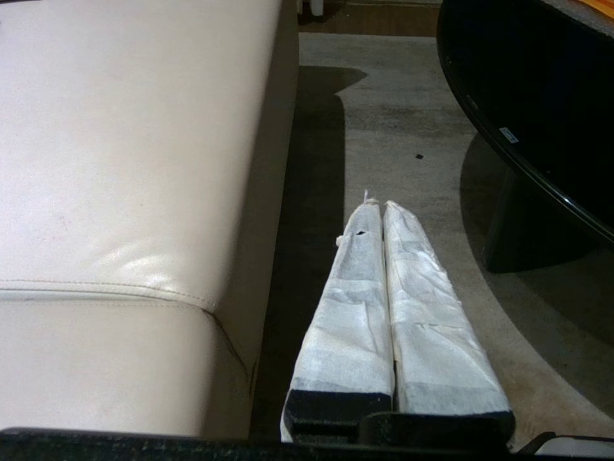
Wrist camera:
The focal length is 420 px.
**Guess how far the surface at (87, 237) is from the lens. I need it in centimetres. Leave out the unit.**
38.5

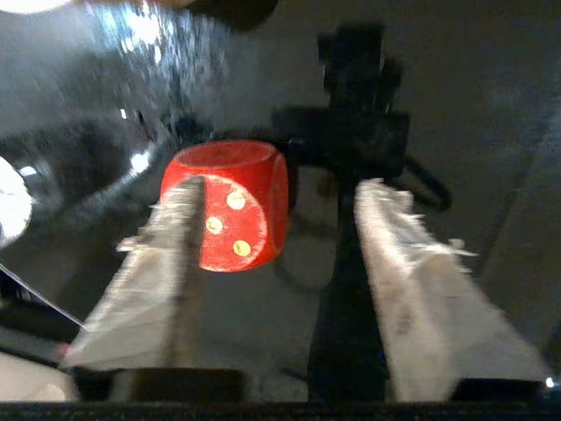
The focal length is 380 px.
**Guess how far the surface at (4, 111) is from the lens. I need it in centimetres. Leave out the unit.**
21.8

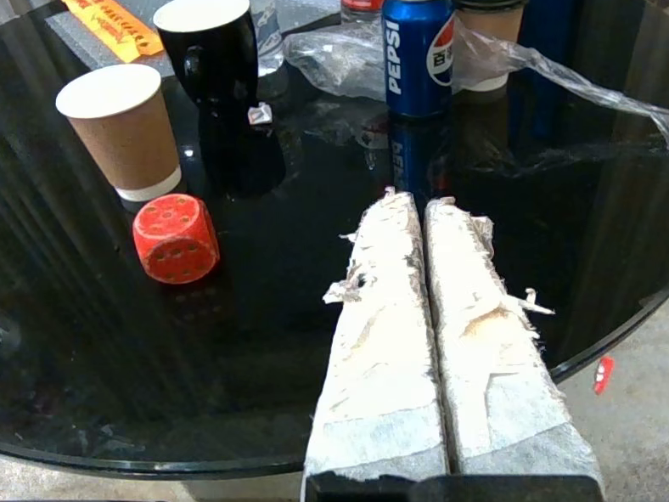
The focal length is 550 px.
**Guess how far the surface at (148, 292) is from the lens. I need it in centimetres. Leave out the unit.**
41.3

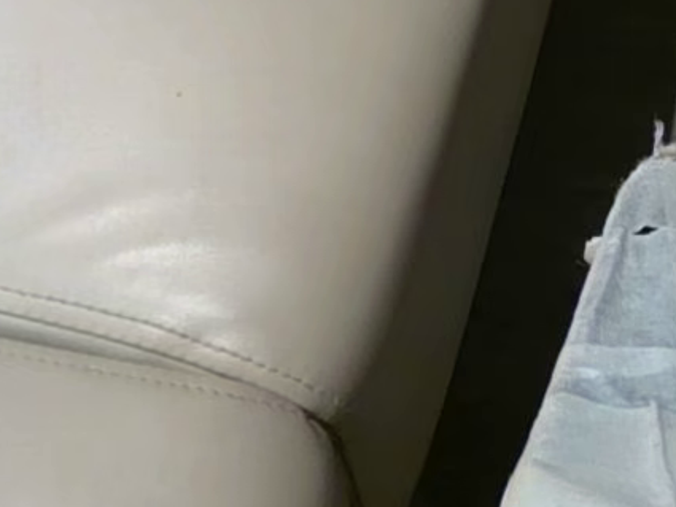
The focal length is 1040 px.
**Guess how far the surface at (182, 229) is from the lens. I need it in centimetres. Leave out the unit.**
35.4

